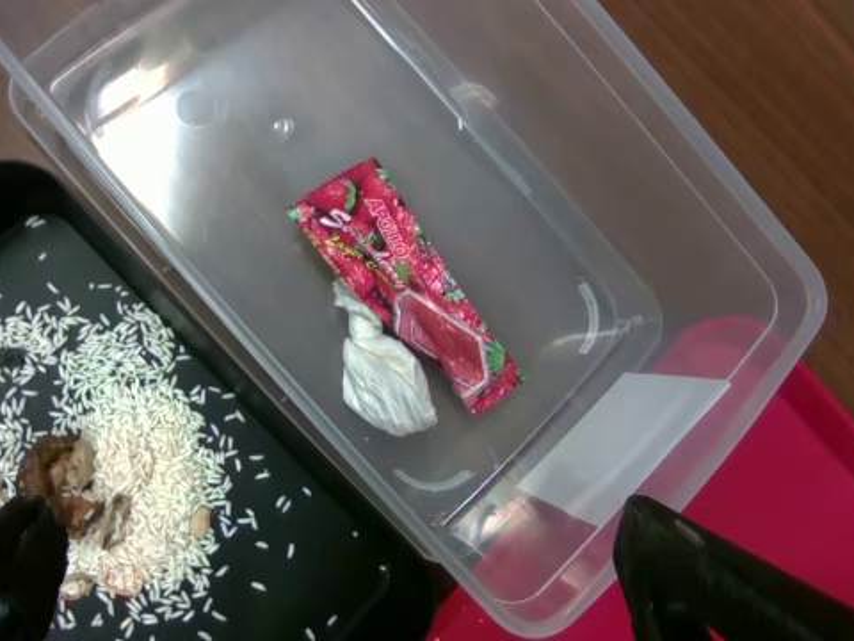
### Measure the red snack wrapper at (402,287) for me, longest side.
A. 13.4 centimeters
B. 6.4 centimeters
A

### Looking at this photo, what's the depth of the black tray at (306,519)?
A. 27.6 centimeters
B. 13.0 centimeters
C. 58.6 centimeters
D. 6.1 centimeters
A

